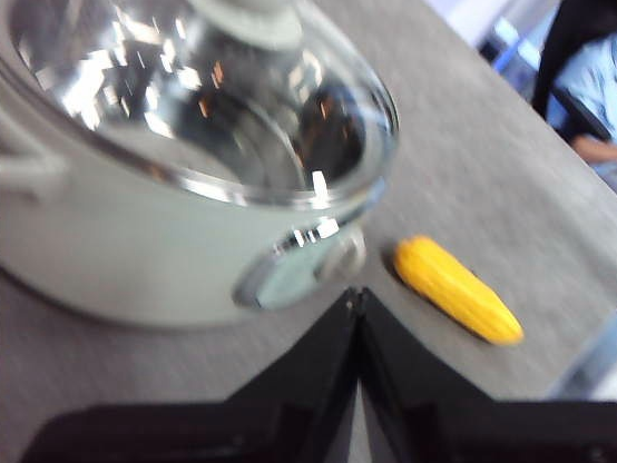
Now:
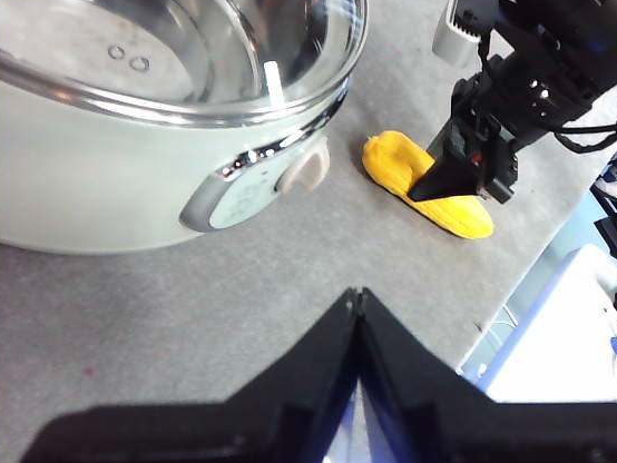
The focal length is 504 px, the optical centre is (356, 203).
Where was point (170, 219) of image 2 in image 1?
[222, 292]
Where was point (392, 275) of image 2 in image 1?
hidden
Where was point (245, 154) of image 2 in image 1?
[292, 233]
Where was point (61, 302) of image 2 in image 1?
[118, 370]
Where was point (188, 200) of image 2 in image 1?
[239, 274]
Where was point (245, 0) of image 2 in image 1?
[295, 131]
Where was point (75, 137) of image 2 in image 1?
[162, 210]
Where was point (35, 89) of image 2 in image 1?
[141, 170]
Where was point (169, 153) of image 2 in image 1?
[232, 226]
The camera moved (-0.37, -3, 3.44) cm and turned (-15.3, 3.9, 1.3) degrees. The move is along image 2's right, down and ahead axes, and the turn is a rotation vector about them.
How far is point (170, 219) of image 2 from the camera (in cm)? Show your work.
Same point in image 1: (222, 292)
Lens distortion: small
With the camera's turn undone = (222, 292) rotated by (15.3, -3.9, -1.3) degrees = (187, 160)
Disparity in y = 160 - 219 = -59 px
Pixels from centre = 160 - 203 = -43 px
Depth = (focal length × move down - pixels from centre × move ahead) / disparity = (504 × (-3) - (-43) × 3.44) / (-59) = (-1512 - (-147.92)) / (-59) = -1364.08 / (-59) = 23.1 cm
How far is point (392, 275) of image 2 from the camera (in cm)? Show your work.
Same point in image 1: hidden, so can't triangulate
Depth ≈ 38.5 cm
